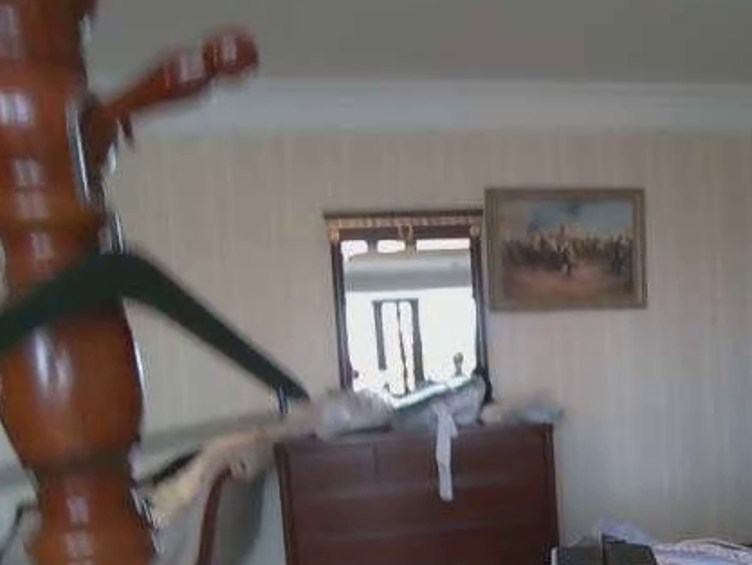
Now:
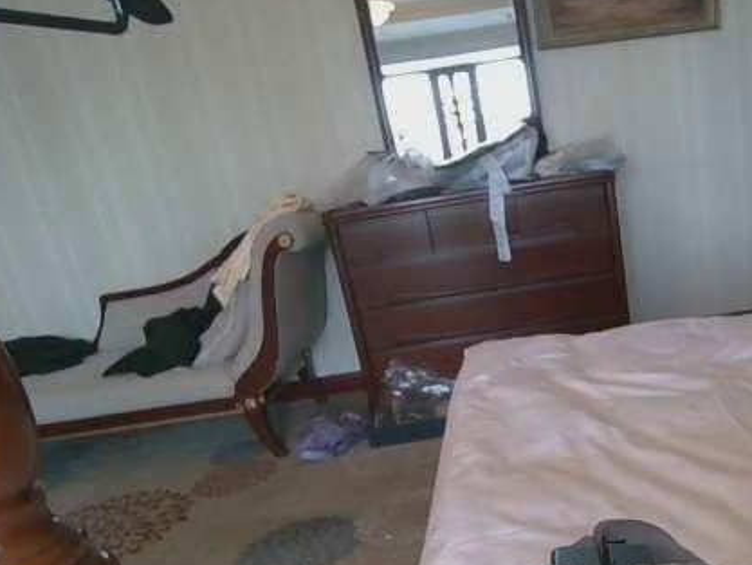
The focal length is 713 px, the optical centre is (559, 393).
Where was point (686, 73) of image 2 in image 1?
[616, 342]
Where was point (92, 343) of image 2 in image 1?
out of view
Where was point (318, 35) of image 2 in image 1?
[292, 283]
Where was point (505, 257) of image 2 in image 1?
[447, 495]
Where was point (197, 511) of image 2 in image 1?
out of view
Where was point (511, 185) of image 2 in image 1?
[458, 429]
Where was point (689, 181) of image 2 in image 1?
[617, 433]
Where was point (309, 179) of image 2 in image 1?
[262, 406]
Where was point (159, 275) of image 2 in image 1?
hidden
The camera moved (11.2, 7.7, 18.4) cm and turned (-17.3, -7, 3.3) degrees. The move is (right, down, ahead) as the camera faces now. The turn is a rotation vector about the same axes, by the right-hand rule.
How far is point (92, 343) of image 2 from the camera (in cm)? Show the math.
Match in image 1: out of view, so can't triangulate
Depth ≈ 332.1 cm
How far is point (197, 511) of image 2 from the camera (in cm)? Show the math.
Match in image 1: out of view, so can't triangulate
Depth ≈ 245.1 cm
